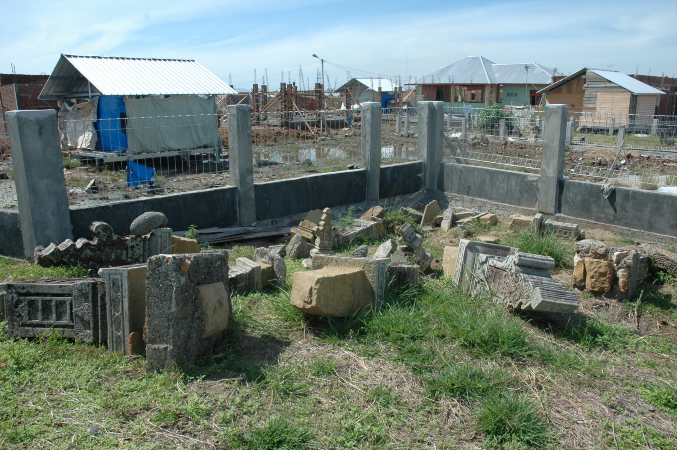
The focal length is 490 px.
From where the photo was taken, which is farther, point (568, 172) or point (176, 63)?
point (176, 63)

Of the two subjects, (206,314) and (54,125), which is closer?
(206,314)

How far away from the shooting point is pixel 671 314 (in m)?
4.93

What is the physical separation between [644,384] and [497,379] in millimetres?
1151

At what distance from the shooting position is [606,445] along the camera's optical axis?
3.07 m

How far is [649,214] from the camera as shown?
7293 millimetres

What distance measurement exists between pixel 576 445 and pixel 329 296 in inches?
82.2

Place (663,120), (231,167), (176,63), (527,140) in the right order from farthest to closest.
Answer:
(176,63)
(663,120)
(527,140)
(231,167)

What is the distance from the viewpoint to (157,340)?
3643 mm

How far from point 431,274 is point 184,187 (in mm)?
4296

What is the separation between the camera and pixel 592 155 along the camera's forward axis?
1325 centimetres

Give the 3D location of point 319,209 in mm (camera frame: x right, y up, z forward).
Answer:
(-356, 291, 9039)

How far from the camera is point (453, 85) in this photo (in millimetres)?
38625

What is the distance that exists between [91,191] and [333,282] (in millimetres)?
5126

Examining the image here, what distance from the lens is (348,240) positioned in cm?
726

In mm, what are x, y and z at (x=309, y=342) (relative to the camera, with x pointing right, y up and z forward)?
(-254, -1023, 4281)

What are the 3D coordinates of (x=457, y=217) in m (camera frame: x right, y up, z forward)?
(2.09, 0.13, 8.63)

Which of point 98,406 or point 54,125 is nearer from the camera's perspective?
point 98,406

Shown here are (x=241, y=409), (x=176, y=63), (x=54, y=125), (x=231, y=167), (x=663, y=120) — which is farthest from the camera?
(x=176, y=63)

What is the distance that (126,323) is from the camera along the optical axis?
3904 mm

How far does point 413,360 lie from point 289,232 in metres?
4.16

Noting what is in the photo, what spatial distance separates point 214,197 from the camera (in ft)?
24.9

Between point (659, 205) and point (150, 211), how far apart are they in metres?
7.33
